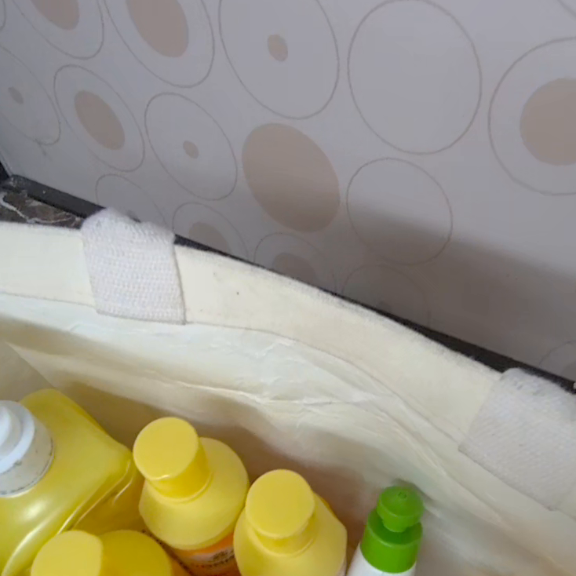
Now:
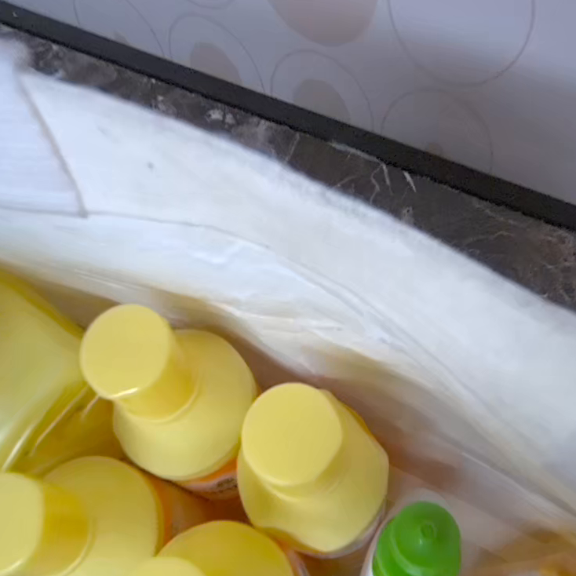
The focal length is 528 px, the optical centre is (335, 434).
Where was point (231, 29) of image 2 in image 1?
[224, 214]
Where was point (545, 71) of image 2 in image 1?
[463, 258]
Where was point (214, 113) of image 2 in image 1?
hidden
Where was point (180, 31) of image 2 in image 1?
[182, 213]
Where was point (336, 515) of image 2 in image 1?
[310, 570]
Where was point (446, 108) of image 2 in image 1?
[392, 278]
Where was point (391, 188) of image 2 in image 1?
hidden
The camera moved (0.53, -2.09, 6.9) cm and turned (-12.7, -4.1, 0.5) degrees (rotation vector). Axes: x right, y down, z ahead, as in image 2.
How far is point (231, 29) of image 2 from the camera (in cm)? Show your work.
Match in image 1: (224, 214)
Lens distortion: small, but non-square pixels can throw off triangulation
Estimated depth ≈ 45.7 cm
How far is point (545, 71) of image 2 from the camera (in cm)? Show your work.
Match in image 1: (463, 258)
Lens distortion: small, but non-square pixels can throw off triangulation
Estimated depth ≈ 36.7 cm
